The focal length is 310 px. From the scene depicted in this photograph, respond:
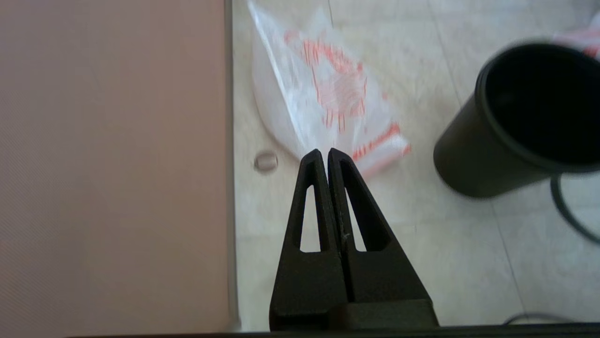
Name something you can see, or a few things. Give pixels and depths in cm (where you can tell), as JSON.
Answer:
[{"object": "small round metal disc", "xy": [266, 162], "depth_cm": 76.3}, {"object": "wall", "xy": [112, 164]}, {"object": "floor", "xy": [422, 244], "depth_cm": 68.8}, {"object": "new bag", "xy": [323, 88], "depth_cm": 71.7}]

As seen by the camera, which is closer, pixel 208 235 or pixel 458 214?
pixel 208 235

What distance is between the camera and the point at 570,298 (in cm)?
64.2

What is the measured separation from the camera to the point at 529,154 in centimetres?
45.6

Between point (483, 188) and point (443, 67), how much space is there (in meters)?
0.419

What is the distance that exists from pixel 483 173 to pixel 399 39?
1.770 feet

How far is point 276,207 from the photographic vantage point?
71.8 cm

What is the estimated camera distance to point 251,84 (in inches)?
33.72

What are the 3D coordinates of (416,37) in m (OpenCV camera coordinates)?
(0.356, -0.417, 0.924)

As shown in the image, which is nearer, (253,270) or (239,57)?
(253,270)

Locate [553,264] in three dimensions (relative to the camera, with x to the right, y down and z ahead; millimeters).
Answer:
(564, 200, 666)

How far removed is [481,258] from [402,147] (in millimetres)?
311

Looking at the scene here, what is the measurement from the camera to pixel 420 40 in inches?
36.24

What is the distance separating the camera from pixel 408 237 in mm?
694

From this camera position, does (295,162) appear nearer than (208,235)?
No

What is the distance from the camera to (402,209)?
71.5cm

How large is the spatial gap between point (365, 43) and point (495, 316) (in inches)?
30.73

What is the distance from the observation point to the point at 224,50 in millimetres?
816
